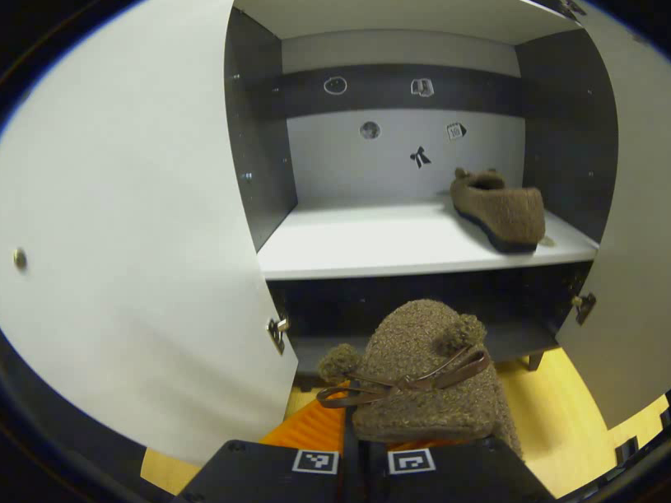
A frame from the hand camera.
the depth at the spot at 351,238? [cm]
35.2 centimetres
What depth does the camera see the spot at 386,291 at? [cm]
52.1 centimetres
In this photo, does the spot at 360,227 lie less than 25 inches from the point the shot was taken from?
yes
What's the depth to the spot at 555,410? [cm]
26.5 centimetres
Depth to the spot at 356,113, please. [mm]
422 millimetres
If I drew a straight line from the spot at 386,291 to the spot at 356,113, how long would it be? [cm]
40.2 centimetres
